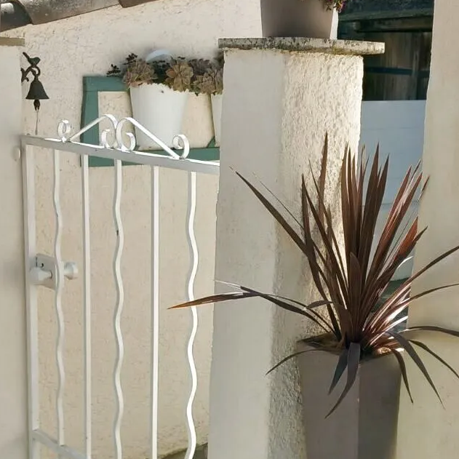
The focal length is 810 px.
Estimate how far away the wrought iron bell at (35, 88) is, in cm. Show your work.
Endpoints: (25, 97), (49, 97)
Physical size: about 9.4 cm
Size in pixels = 49 - 25 = 24 px
Distance = focal length * physical size / size in pixels = 810 * 9.4 / 24 = 317.2 cm
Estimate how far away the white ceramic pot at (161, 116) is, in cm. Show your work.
Endpoints: (157, 83), (157, 149)
Physical size: about 31.4 cm
Size in pixels = 149 - 83 = 66 px
Distance = focal length * physical size / size in pixels = 810 * 31.4 / 66 = 385.4 cm
